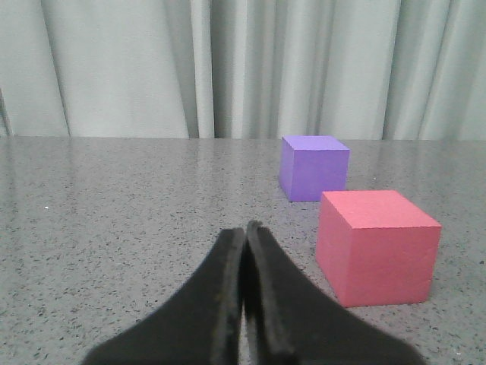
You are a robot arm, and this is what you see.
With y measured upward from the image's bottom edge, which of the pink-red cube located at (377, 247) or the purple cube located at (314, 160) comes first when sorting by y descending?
The purple cube
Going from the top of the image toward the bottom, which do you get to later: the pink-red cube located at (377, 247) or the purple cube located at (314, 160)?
The pink-red cube
